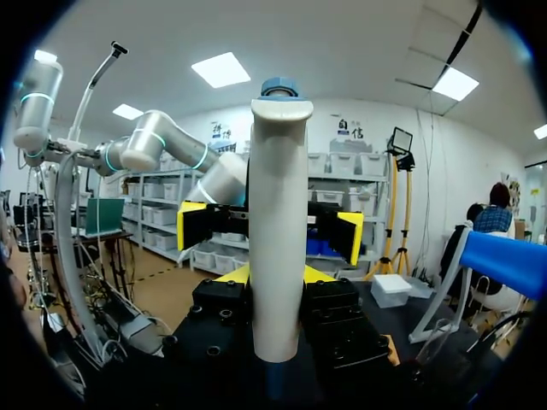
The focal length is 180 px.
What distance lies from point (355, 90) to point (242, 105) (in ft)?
5.88

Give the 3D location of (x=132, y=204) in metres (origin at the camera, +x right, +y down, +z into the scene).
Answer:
(-3.032, 0.087, 2.870)

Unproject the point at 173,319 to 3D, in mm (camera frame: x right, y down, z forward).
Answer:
(-889, 1021, 1111)

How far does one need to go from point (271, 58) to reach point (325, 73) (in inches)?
26.64

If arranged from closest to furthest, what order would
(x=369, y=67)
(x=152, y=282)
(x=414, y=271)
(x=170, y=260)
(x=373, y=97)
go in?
(x=369, y=67) < (x=152, y=282) < (x=414, y=271) < (x=373, y=97) < (x=170, y=260)

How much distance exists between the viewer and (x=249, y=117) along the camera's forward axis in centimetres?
262.3

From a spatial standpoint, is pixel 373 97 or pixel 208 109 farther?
pixel 208 109

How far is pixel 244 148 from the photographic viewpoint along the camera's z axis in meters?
2.11

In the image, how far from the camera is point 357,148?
2.18 metres

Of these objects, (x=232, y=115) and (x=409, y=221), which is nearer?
(x=409, y=221)

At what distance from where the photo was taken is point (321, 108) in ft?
7.65

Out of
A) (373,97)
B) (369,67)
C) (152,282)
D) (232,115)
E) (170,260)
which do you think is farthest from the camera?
(232,115)

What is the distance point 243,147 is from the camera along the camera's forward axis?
103.51 inches

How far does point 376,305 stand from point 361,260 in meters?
1.39

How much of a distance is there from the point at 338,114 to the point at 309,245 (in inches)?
72.72

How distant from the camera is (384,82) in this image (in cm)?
163.5

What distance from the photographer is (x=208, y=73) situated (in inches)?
69.52

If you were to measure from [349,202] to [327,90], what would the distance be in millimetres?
1597

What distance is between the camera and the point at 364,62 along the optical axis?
1401mm

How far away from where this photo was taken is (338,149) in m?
2.25

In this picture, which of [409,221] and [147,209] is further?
[147,209]

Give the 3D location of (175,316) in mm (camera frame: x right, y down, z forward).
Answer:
(-893, 1020, 1154)

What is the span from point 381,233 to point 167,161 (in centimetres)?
323.9
